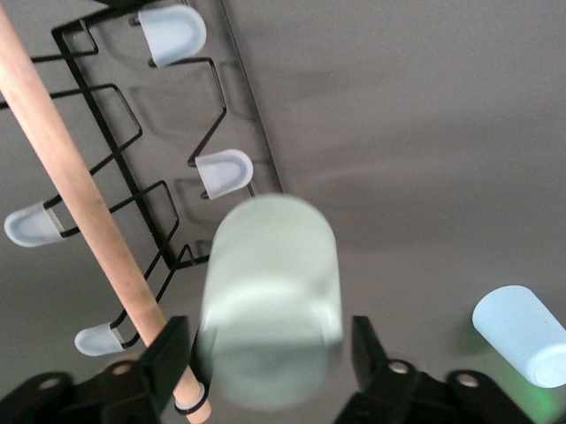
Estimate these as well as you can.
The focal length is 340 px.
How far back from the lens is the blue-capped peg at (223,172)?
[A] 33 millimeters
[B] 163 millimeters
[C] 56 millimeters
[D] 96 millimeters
B
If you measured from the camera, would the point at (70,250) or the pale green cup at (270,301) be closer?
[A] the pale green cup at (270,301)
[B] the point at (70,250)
A
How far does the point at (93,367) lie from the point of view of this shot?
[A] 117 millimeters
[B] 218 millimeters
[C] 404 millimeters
C
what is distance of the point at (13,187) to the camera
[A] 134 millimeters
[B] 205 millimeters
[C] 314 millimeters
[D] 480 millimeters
C
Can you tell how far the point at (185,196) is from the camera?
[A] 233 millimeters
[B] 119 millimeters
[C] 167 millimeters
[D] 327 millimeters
D
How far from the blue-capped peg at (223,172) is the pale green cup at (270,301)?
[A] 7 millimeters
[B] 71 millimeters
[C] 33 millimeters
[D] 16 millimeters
B
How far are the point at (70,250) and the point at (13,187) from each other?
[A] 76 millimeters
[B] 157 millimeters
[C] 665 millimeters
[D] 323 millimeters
A
